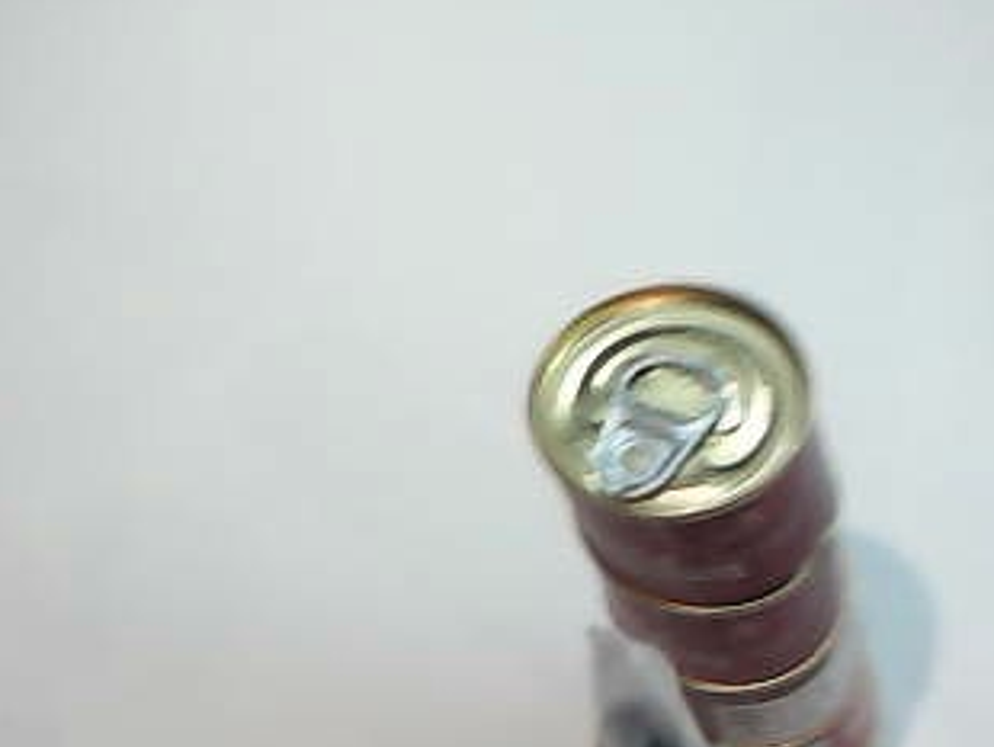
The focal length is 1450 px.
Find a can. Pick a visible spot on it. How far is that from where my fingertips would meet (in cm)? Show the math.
Where the fingertips would meet: at (157, 726), depth ≈ 9.6 cm
Can: at (671, 395), depth ≈ 29.0 cm
Ahead = object depth - fingertip depth = 29.0 - 9.6 = 19.4 cm
Right of the fingertips ≈ 8.4 cm
Down from the fingertips ≈ 1.0 cm
Distance = √(ahead² + right² + down²) = √(19.4² + 8.4² + 1.0²) = 21.2 cm
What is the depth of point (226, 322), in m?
0.587
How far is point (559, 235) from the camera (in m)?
0.550
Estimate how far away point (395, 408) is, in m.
0.529
